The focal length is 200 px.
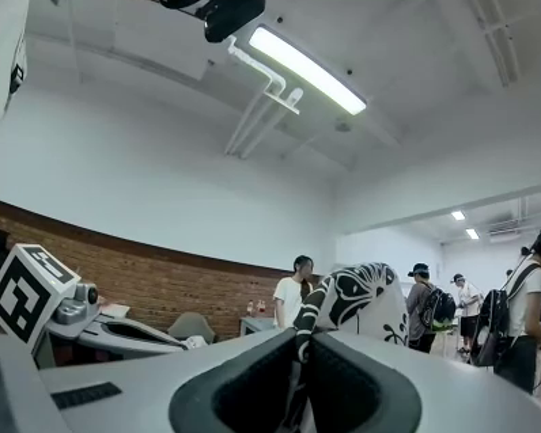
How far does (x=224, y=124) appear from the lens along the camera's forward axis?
2750 mm

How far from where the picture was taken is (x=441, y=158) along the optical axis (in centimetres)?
189.4

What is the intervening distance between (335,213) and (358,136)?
1.337 meters

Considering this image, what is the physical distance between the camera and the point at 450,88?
5.365ft

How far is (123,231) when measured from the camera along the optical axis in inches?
78.08

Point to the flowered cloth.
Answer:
(358, 291)

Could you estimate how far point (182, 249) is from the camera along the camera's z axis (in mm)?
2238

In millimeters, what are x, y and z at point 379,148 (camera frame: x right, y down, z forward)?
(1648, -1069, 2781)

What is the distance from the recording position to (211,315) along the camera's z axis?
2.293 m

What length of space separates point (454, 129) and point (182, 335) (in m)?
3.856

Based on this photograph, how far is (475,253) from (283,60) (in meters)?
6.295

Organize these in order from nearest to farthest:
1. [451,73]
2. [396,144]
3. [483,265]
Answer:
[451,73] → [396,144] → [483,265]

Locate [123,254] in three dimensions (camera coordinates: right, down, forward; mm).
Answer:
(-1619, 394, 2020)

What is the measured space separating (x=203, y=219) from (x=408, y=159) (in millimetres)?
2741

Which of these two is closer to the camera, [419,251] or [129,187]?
[129,187]

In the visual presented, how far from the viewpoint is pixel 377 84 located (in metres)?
1.957

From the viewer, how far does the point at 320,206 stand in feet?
10.760

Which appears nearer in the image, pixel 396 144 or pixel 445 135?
pixel 445 135
